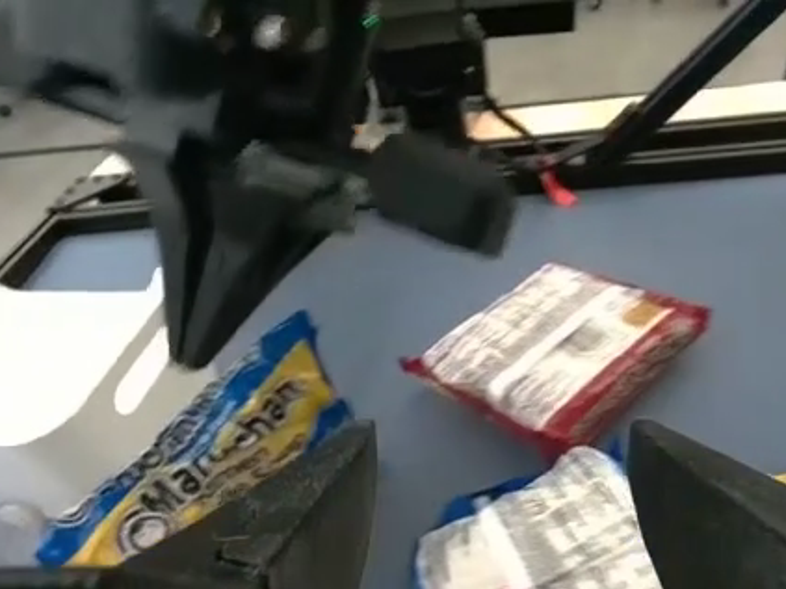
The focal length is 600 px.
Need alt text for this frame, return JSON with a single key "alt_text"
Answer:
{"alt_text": "Wrist camera view of shiny food packets on a blue-grey surface, with a blurry dark robot arm above them"}
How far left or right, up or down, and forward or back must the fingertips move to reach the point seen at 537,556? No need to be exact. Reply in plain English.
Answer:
I'd say 2 cm to the right, 10 cm down and 9 cm forward.
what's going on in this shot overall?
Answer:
A few shiny food packets are lying on a blue-grey work surface, with dark gripper fingers at the bottom edge of the view. Another blurry dark robot arm reaches in from the top, and a white container sits on the left. A black frame runs along the back of the surface.
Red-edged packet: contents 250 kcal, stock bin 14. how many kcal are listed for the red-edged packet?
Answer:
The red-edged packet is listed at 250 kcal.
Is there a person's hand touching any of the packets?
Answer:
No, no hand in view.
